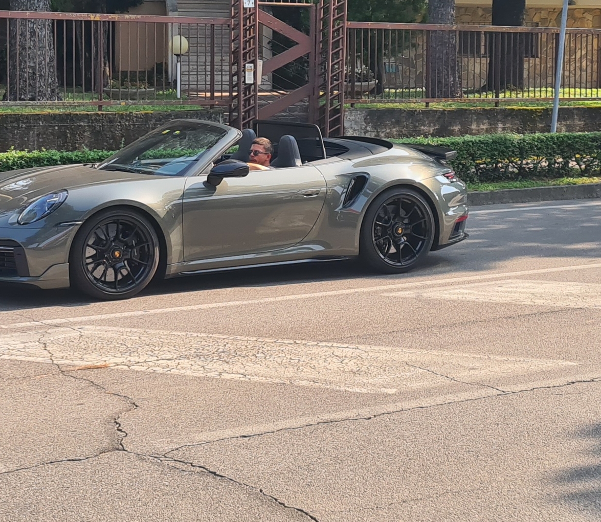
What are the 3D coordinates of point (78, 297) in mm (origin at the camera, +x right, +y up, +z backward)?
(-1639, -272, -8612)

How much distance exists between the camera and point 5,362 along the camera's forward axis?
266 inches

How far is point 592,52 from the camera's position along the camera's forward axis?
21.8 meters

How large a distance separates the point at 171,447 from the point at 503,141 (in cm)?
1224

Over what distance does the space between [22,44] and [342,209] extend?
812 centimetres

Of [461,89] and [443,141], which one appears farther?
[461,89]

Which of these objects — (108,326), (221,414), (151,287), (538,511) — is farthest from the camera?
(151,287)

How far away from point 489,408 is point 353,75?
1340cm

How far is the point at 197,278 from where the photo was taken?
963 centimetres

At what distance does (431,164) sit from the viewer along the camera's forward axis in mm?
10253

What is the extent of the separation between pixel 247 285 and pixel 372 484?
452cm

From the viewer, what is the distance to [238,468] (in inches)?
201

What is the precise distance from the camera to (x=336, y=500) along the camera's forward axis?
15.7 ft

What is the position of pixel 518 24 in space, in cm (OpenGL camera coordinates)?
(520, 565, -2806)

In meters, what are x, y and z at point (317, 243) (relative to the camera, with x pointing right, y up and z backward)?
(0.14, 0.15, -9.50)

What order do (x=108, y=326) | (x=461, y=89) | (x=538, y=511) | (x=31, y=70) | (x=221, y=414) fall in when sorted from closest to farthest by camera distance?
(x=538, y=511) → (x=221, y=414) → (x=108, y=326) → (x=31, y=70) → (x=461, y=89)

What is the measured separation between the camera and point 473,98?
66.7ft

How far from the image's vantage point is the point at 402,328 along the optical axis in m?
7.88

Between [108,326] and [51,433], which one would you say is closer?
[51,433]

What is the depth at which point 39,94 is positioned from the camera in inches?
631

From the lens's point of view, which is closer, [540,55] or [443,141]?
[443,141]

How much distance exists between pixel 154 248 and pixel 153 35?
29.4 ft

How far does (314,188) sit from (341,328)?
1.84 metres
